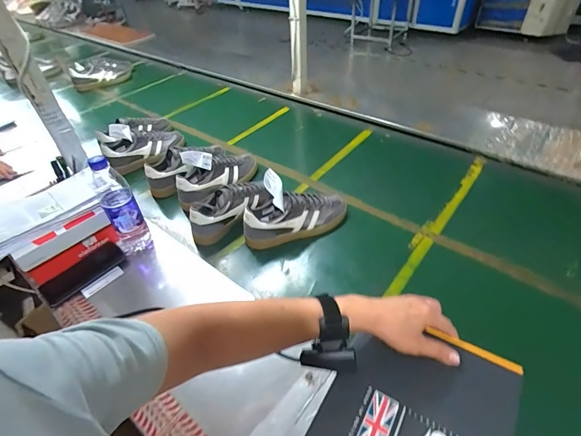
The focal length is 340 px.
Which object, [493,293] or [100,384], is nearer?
[100,384]

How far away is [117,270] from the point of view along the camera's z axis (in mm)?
721

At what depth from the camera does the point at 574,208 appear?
2.669 ft

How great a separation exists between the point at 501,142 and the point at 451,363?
2.631 ft

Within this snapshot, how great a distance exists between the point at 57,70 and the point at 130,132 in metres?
0.71

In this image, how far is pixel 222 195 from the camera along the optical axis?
0.80 meters

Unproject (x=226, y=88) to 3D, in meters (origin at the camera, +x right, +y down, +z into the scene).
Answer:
(-0.260, -0.528, 1.367)

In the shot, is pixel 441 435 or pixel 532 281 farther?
pixel 532 281

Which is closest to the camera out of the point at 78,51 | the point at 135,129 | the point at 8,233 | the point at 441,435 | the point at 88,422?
the point at 88,422

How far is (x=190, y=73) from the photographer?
5.029 ft

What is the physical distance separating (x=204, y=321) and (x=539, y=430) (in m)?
0.63

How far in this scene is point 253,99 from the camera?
133.6 cm

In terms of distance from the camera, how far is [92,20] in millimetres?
2075

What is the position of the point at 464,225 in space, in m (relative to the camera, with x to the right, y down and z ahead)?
(0.412, 0.018, 0.795)

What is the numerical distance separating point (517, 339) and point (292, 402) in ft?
1.57

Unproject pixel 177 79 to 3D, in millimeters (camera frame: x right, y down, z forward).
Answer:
(-527, -644, 1560)

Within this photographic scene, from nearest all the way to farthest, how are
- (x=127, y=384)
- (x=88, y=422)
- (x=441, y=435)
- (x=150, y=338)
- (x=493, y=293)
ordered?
(x=88, y=422)
(x=127, y=384)
(x=150, y=338)
(x=441, y=435)
(x=493, y=293)

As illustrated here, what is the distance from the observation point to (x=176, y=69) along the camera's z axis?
5.158 ft

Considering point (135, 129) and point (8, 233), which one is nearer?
point (8, 233)

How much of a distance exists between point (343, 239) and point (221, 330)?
49.1 cm

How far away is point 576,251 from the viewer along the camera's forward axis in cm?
72.4

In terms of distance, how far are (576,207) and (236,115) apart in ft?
3.71

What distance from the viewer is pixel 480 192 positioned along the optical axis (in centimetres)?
87.5
